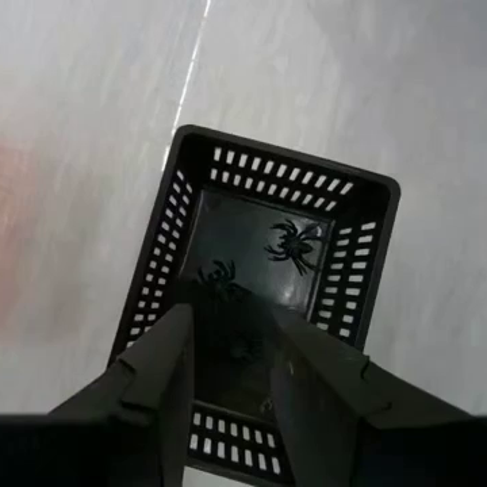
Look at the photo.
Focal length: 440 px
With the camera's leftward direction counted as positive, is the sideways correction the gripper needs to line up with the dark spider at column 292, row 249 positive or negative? negative
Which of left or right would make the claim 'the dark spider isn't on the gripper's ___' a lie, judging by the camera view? right
